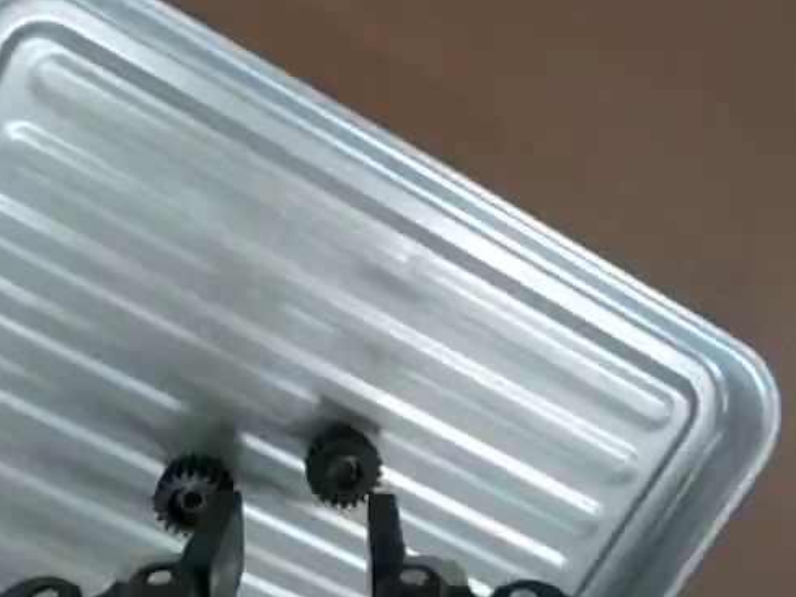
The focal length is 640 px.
* **planar gripper move to the small dark toothed gear @ (194,475):** 3.2 cm to the left, 0.6 cm up.
* **the tray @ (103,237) along-axis offset from fingertips:** 2.1 cm.
* **the tray left or right of hand:** Left.
